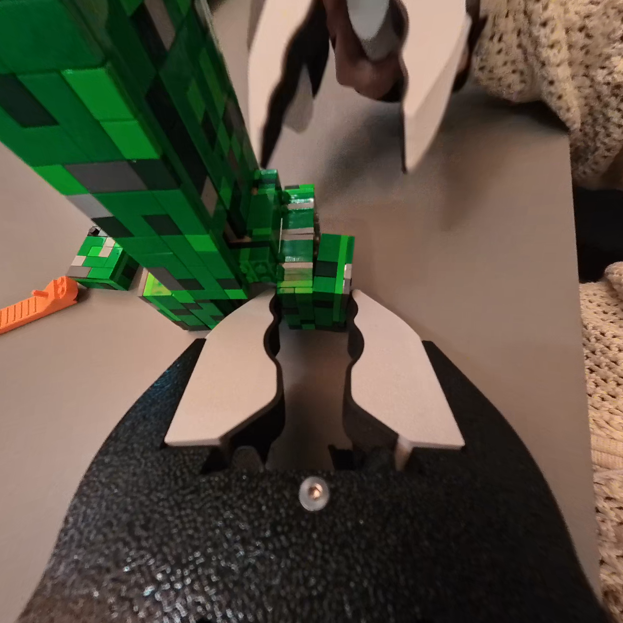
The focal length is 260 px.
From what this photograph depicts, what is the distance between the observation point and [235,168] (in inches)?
3.89

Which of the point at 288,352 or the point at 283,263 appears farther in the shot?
the point at 288,352

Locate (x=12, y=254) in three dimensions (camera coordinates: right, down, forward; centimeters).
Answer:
(-23.1, -4.4, 20.1)

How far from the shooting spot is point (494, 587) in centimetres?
3.9

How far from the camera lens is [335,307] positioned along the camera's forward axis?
125 mm

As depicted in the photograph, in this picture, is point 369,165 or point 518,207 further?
point 369,165

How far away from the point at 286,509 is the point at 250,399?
0.030 m

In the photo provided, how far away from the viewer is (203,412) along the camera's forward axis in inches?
2.69

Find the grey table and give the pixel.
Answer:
[455,303]

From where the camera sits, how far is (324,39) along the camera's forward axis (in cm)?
15.3

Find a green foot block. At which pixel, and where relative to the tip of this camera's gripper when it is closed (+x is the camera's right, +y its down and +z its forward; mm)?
(320,270), offset (4, -10, -26)

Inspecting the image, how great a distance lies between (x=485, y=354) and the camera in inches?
5.73

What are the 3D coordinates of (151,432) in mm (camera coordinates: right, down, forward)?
(-39, 29, 64)

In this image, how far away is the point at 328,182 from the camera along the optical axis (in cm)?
20.5

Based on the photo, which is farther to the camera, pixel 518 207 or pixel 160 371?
pixel 518 207

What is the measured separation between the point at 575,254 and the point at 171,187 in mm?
224

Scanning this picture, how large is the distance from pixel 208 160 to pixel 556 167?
248 millimetres

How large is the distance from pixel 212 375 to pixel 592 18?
0.299 m

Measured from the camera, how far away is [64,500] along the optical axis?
13.2 cm
